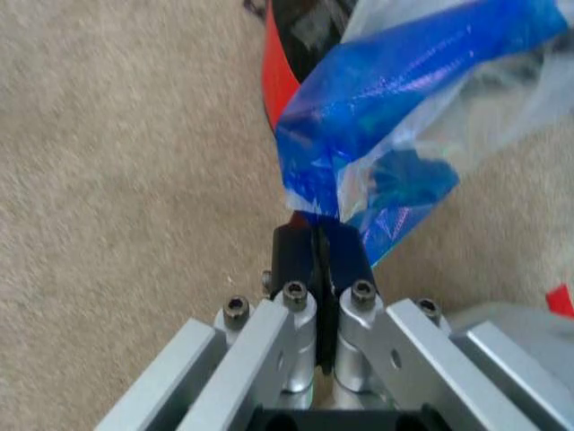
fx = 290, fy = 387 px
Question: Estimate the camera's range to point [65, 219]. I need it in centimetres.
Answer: 34.4

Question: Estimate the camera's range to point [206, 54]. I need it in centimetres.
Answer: 40.3

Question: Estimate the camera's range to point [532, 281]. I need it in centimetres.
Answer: 48.3

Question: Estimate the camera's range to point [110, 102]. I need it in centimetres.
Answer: 36.7

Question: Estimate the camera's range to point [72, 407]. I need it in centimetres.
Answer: 32.8

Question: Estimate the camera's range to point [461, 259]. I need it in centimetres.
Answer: 45.4

